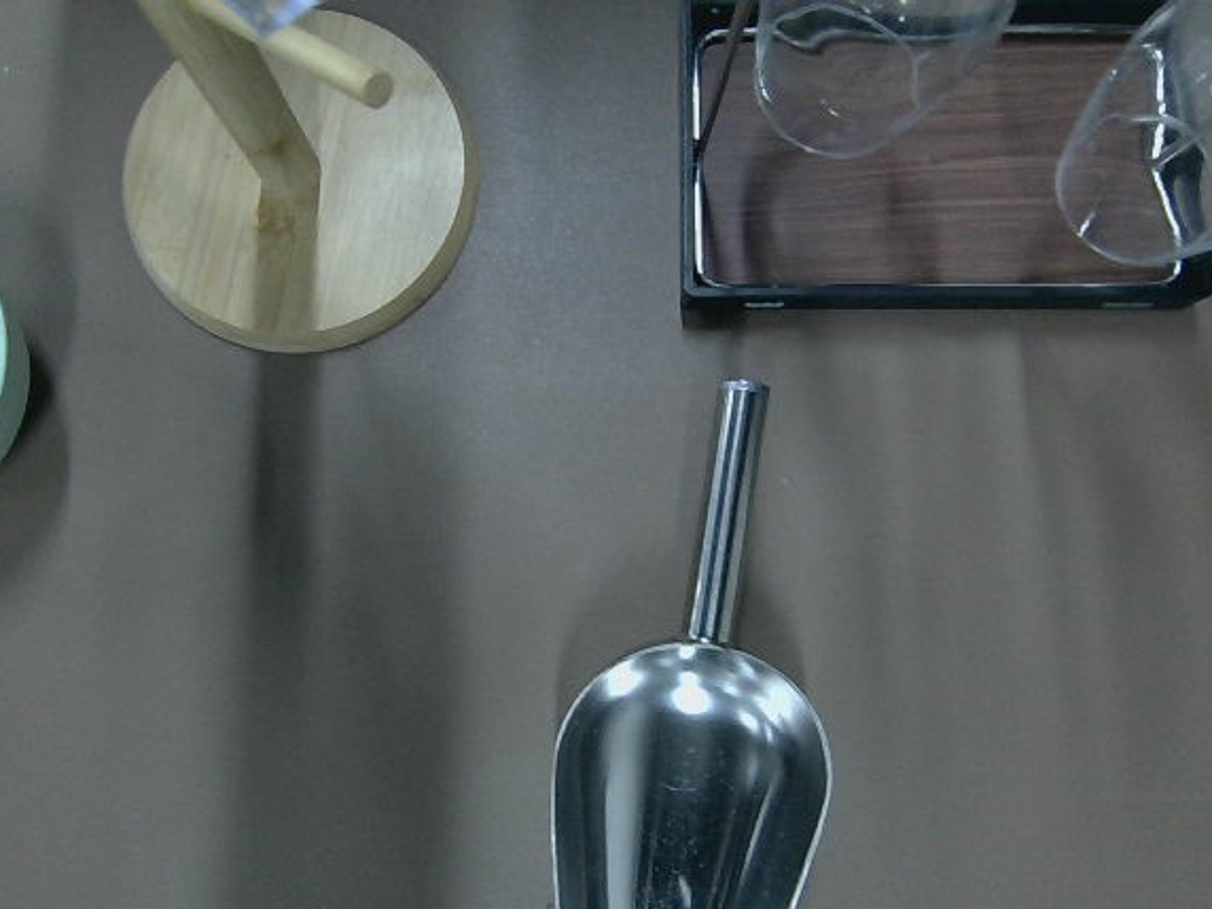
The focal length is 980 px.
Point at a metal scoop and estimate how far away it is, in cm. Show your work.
Pixel: (689, 793)
Edges: (577, 699), (806, 699)
Size in the image = 806 - 577 = 229 px
Real size ≈ 8.0 cm
Depth = focal length * real size / size in the image = 980 * 8.0 / 229 = 34.2 cm
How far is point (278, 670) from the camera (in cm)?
39.1
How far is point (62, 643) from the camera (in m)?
0.395
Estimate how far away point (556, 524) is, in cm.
39.7
